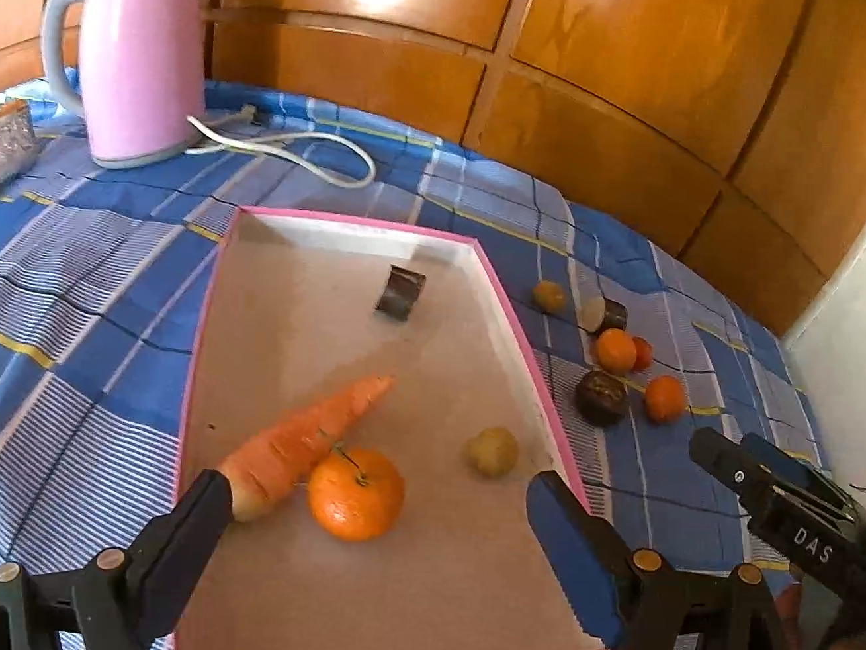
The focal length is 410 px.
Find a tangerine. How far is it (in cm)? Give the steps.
Position in the image: (358, 494)
Edges: (306, 495), (404, 495)
Apparent size = 404 - 306 = 98 px
True size ≈ 4.0 cm
Depth = focal length * true size / apparent size = 410 * 4.0 / 98 = 16.7 cm
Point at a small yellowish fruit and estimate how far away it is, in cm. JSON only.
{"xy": [492, 451], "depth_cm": 19.9}
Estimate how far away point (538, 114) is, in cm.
42.1
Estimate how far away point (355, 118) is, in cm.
45.7
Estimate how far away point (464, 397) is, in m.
0.239
